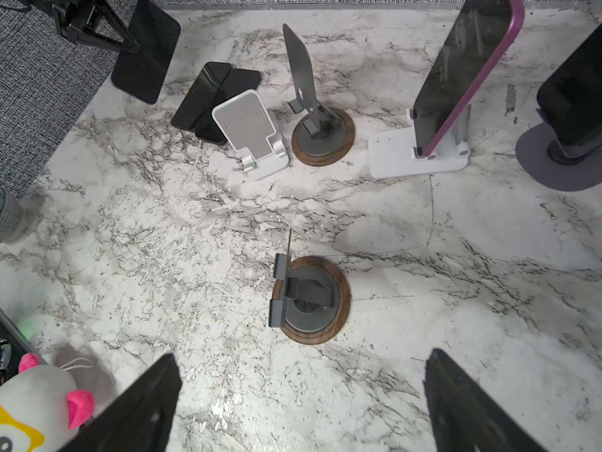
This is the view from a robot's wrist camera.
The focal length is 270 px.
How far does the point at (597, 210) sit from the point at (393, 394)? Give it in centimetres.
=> 26.3 centimetres.
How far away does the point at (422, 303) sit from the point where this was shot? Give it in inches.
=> 11.4 inches.
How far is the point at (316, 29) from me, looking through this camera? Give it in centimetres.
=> 47.9 centimetres.
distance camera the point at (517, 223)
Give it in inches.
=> 11.5 inches.
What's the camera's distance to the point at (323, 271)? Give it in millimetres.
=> 319 millimetres.
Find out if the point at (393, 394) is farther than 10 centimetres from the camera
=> Yes.
